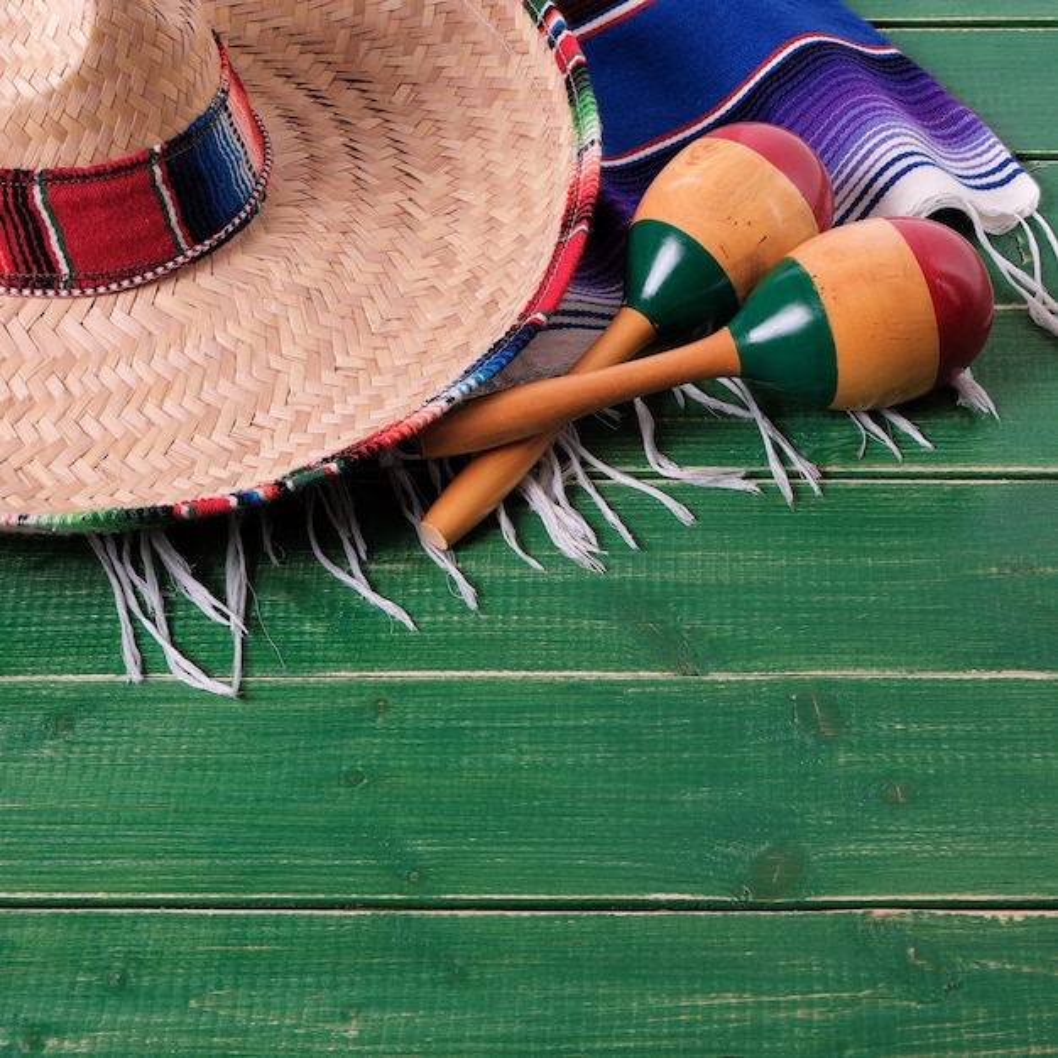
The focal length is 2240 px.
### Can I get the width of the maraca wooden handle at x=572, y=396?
18 mm.

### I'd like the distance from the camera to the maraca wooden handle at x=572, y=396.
926 mm.

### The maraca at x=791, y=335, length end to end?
245 mm.

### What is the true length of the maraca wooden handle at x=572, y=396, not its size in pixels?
136 mm.

